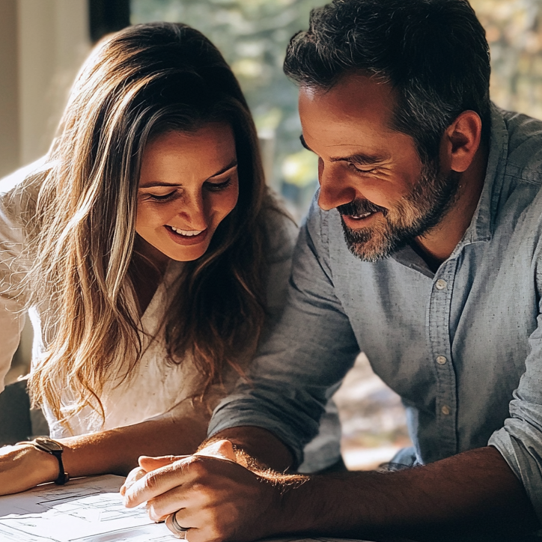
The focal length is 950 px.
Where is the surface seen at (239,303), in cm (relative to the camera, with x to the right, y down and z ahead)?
(-5, 6, 163)

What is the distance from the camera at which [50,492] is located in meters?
1.32

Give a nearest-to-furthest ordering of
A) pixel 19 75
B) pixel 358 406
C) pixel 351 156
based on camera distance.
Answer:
pixel 351 156 → pixel 19 75 → pixel 358 406

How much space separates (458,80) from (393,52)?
0.11 metres

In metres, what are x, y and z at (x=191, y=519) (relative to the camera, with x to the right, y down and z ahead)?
(-0.09, 0.29, 1.10)

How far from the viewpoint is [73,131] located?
1.58m

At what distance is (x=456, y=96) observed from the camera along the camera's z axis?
140cm

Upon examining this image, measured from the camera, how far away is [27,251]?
1.63 metres

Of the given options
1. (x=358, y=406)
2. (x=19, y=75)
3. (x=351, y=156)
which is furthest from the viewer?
(x=358, y=406)

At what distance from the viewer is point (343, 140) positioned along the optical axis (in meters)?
1.38

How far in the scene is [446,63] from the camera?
1389 mm

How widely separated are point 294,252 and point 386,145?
33cm

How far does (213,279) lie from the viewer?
166 centimetres

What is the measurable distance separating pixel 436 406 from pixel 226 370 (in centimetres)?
36

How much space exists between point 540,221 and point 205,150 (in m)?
0.52

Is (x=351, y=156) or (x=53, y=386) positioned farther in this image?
(x=53, y=386)

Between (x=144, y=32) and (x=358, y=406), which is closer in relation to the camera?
(x=144, y=32)

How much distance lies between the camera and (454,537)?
4.55 ft

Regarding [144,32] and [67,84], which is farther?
[67,84]

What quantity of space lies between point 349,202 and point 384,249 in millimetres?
94

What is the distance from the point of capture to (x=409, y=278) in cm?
151

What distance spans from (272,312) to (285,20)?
1.83 m

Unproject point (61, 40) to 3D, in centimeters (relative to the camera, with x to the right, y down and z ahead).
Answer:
(-64, -70, 290)
